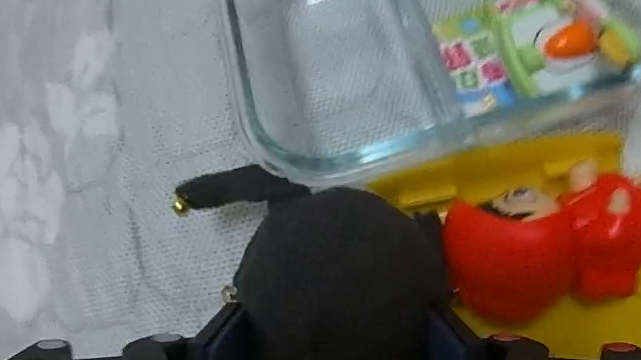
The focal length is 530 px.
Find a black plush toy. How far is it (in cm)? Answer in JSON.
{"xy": [338, 279], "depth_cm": 12.6}
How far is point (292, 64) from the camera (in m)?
0.252
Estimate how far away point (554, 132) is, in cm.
21.3
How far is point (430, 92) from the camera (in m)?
0.233
